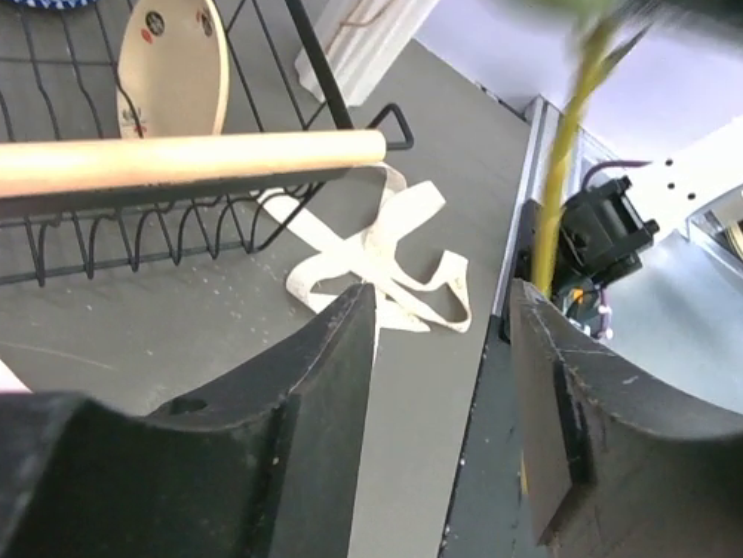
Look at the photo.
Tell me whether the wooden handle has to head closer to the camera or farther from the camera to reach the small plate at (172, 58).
farther
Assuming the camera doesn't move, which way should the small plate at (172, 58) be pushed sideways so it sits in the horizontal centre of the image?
right
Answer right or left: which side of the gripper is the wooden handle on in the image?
left
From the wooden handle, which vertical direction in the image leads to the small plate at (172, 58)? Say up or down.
up
